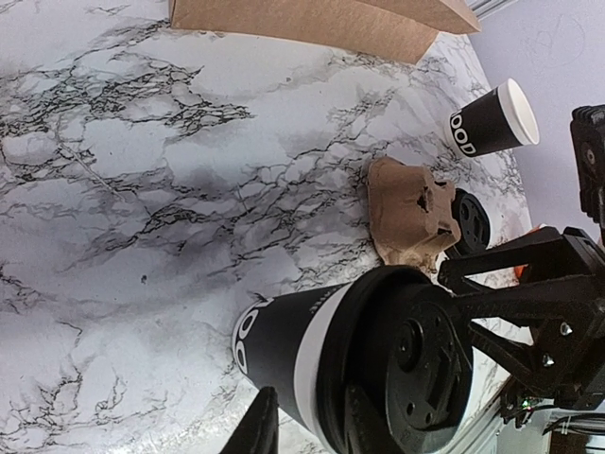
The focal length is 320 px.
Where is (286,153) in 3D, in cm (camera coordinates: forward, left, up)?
(24.4, 1.7, 6.2)

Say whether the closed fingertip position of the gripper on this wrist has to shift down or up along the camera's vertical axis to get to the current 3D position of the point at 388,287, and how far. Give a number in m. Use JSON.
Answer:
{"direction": "up", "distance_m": 0.033}

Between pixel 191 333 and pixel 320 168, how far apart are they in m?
0.162

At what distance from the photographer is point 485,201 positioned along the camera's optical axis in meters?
0.417

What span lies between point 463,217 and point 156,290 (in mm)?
311

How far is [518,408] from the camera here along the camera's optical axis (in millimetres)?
400

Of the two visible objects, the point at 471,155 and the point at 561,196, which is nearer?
the point at 471,155

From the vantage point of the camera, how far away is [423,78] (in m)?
0.386

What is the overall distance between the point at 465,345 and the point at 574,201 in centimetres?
61.3

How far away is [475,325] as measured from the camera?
0.139 meters

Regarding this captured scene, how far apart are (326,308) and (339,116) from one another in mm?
216

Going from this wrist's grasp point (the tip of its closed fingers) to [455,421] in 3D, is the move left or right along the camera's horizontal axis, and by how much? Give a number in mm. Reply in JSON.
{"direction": "right", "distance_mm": 67}

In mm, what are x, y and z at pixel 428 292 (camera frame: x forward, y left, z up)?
(117, -47, -23)

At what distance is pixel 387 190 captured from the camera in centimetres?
27.1

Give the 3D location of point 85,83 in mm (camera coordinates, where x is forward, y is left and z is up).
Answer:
(166, 153, 102)

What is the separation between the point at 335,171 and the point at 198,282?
0.145 meters

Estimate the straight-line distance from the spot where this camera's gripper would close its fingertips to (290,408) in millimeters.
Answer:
32

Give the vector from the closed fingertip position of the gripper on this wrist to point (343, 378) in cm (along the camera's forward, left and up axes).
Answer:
(0.4, -1.1, 0.5)

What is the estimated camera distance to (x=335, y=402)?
0.094 meters

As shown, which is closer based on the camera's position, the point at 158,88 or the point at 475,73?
the point at 158,88

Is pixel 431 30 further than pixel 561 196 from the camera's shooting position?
No

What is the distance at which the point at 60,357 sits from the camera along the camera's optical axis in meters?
0.138

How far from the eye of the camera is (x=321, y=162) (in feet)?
0.861

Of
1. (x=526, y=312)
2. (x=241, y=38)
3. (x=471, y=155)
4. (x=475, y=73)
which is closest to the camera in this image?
(x=526, y=312)

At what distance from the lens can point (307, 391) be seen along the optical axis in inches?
4.07

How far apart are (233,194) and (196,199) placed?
0.027 m

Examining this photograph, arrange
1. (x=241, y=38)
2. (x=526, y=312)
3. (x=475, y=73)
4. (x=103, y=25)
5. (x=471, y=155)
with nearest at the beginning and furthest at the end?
(x=526, y=312) → (x=103, y=25) → (x=241, y=38) → (x=471, y=155) → (x=475, y=73)
